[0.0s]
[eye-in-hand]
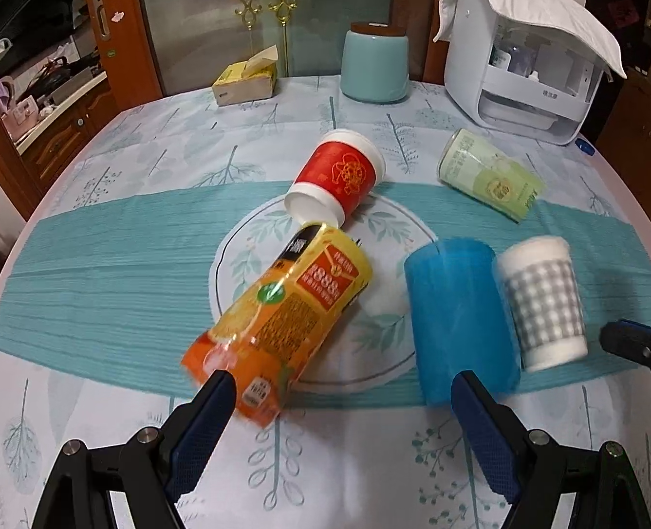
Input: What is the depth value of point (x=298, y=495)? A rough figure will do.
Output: Approximately 144mm.
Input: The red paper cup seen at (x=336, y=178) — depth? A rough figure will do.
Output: Approximately 231mm.
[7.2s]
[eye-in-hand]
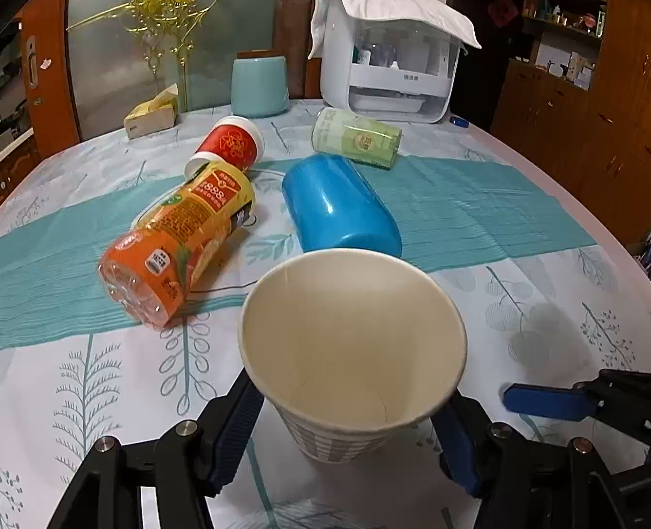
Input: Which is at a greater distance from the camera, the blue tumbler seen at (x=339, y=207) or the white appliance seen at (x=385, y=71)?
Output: The white appliance.
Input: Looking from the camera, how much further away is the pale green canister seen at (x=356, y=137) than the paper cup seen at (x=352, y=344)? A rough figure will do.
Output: Approximately 206mm.
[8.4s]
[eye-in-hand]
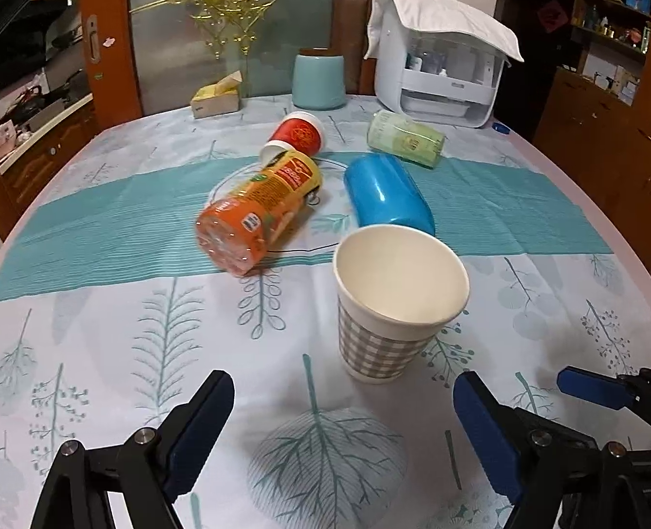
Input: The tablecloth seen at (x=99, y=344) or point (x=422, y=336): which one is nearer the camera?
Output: Point (x=422, y=336).
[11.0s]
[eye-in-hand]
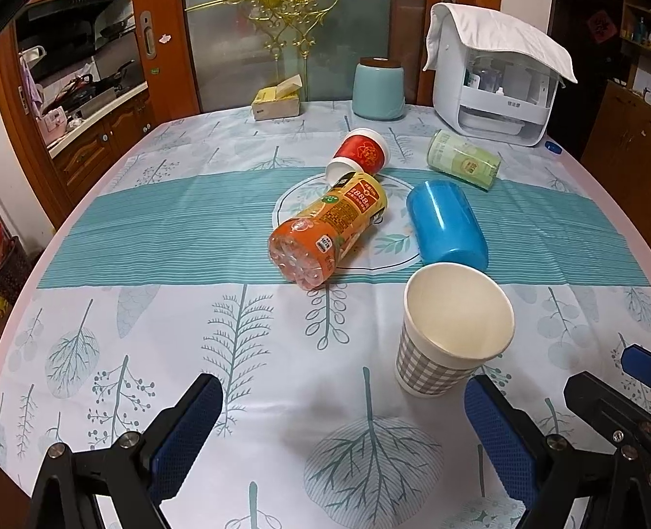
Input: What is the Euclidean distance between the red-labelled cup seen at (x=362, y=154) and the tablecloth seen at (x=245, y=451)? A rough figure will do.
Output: Approximately 339mm.
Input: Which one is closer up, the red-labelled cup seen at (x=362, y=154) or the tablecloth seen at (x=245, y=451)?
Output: The tablecloth.
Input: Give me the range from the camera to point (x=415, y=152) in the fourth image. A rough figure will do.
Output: Approximately 477mm.
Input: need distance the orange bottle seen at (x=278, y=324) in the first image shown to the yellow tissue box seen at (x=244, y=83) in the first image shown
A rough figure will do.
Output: Approximately 454mm.
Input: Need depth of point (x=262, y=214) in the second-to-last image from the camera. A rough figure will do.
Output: Approximately 230mm.
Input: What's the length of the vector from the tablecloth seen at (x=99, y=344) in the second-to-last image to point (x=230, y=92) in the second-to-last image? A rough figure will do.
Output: Approximately 553mm.
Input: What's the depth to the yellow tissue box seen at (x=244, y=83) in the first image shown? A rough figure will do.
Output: Approximately 430mm.
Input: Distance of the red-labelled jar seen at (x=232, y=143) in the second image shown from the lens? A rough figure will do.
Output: Approximately 277mm.
